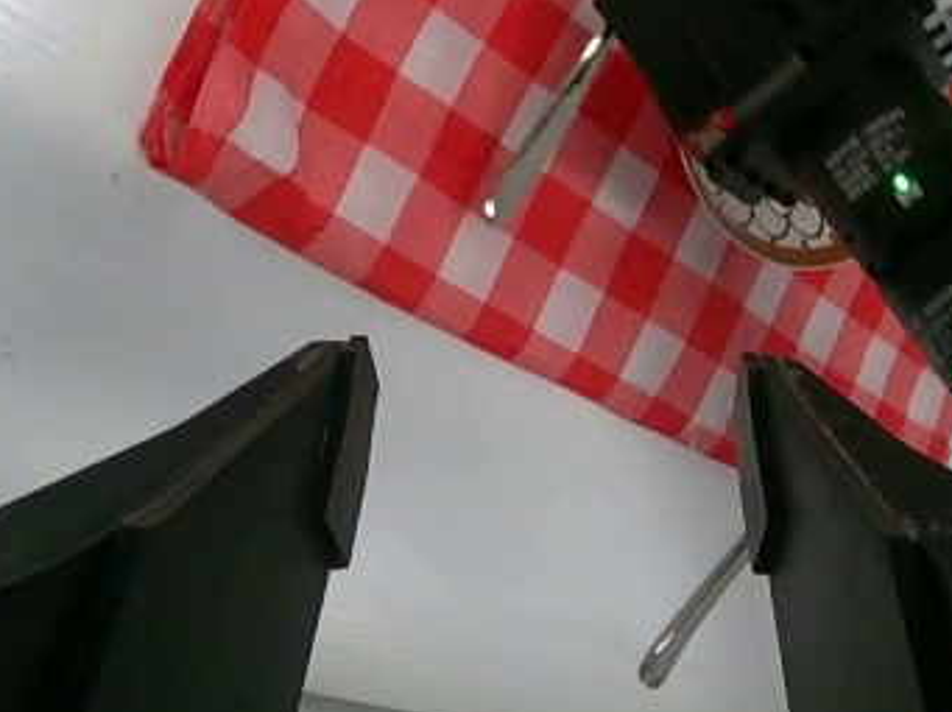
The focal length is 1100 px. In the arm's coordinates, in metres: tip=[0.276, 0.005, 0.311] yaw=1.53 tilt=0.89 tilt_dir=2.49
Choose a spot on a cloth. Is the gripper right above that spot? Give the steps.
Cloth: pixel (389, 23)
Going straight down, the gripper lands at: (97, 162)
Gap right in the picture ≈ 0.111 m
Gap up in the picture ≈ 0.050 m
Picture right, in the arm's axes = (cos(yaw), sin(yaw)) = (cos(1.53), sin(1.53)) = (0.041, 0.999)
Picture up, in the arm's axes = (-sin(yaw), cos(yaw)) = (-0.999, 0.041)
Move = gap right * picture right + gap up * picture up = 0.111 * (0.041, 0.999) + 0.050 * (-0.999, 0.041) = (-0.045, 0.113) m
New position = tip + move = (0.276, 0.005) + (-0.045, 0.113) = (0.231, 0.118) m
Length of the move = sqrt((-0.045)^2 + 0.113^2) = 0.122 m
Lined up (within 0.02 m)? 0.122 >= 0.02, so no
